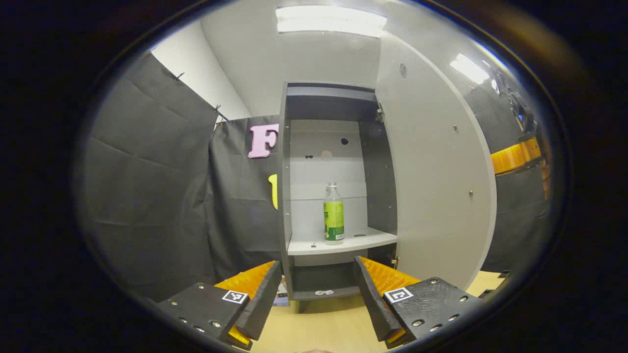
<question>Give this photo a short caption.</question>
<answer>Gripper facing an open cabinet</answer>
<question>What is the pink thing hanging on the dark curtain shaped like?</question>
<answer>It is shaped like the letter F.</answer>
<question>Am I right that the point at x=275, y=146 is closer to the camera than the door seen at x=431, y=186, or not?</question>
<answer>Nope</answer>
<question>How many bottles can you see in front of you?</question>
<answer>You can see one bottle.</answer>
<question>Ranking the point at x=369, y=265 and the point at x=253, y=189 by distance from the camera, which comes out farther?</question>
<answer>The point at x=253, y=189</answer>
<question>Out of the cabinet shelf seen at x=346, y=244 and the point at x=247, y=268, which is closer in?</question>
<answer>The cabinet shelf seen at x=346, y=244</answer>
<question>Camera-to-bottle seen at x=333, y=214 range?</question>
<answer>476 millimetres</answer>
